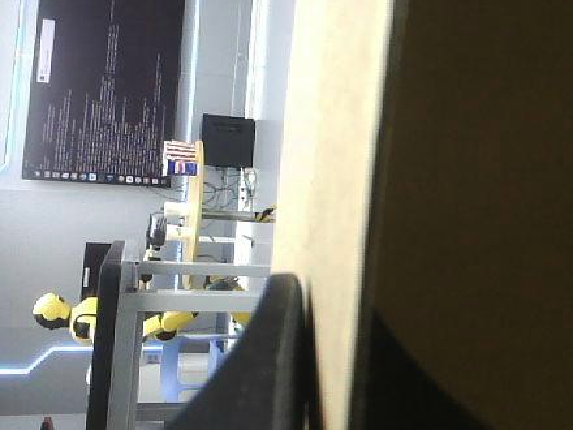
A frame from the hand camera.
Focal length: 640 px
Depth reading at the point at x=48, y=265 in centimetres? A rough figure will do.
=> roughly 565 centimeters
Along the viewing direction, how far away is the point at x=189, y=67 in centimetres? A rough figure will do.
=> roughly 571 centimeters
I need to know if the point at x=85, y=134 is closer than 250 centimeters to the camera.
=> no
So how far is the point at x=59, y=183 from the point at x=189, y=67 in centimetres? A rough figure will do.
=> roughly 150 centimeters
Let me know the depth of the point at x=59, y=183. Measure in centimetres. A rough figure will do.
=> roughly 559 centimeters
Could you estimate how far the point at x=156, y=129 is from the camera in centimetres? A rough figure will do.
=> roughly 568 centimeters
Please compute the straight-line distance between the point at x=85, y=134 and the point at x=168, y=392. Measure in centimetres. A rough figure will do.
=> roughly 226 centimeters
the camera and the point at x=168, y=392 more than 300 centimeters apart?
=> yes
